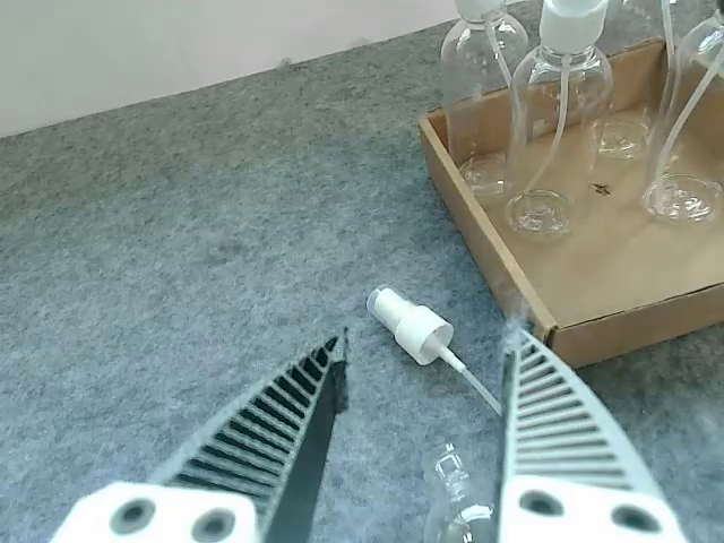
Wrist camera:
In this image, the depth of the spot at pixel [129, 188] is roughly 36.8cm.
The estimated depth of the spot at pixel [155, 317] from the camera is 28.9cm.
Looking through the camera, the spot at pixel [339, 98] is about 38.5cm away.
